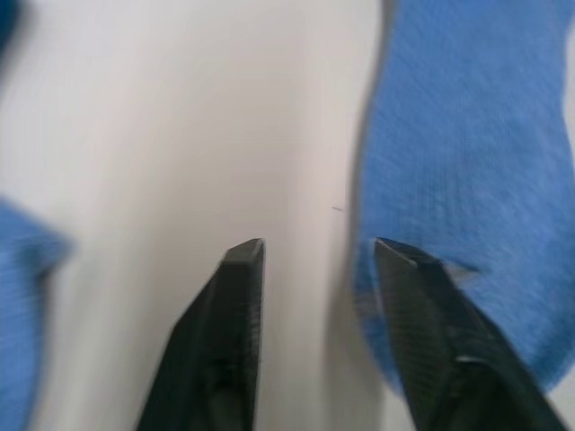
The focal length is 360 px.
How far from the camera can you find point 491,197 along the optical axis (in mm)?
113

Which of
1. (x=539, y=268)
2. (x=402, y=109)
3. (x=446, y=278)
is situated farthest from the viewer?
(x=402, y=109)

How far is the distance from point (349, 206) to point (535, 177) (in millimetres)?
64

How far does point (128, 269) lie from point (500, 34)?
17.0 cm

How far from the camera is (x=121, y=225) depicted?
4.90 inches

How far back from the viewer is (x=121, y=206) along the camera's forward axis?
0.127 metres

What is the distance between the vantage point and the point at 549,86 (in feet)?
0.440

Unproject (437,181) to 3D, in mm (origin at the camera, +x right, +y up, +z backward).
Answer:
(49, 11, -115)

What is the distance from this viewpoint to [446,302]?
65 mm

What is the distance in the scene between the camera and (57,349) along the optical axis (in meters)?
0.110

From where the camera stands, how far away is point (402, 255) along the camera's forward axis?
8.1 cm

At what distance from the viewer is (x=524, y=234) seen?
4.27 inches

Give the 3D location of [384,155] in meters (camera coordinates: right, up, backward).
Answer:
(0.034, 0.021, -0.125)

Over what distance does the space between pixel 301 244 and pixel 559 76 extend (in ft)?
0.395

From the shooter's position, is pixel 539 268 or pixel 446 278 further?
pixel 539 268

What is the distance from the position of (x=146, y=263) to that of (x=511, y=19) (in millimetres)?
173

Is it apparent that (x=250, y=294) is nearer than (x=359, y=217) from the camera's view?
Yes

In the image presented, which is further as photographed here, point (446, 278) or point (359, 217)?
point (359, 217)

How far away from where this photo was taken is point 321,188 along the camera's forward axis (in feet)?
0.419

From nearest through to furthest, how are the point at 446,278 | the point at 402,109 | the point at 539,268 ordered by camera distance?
the point at 446,278
the point at 539,268
the point at 402,109

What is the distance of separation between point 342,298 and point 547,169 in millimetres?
84

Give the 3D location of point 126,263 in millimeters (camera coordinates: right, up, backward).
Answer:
(-55, -17, -120)

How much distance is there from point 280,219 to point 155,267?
0.149 ft
